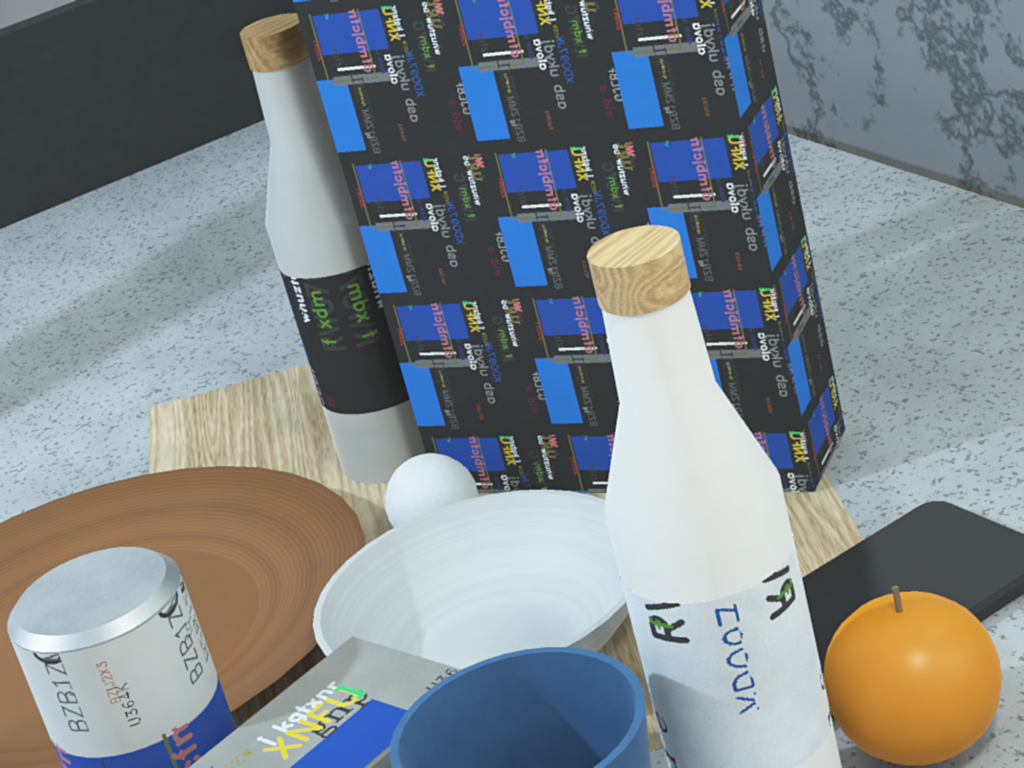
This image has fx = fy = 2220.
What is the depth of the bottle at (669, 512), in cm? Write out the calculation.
Physical span ≈ 5.9 cm
Endpoints: (607, 526), (781, 487)
Span in the image = √((781 - 607)² + (526 - 487)²) = 178 px
Depth = focal length · physical span / span in the image = 2220 · 5.9 / 178 = 73.6 cm
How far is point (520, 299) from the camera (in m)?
1.00
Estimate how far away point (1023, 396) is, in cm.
102.6
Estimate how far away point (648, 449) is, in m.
0.71
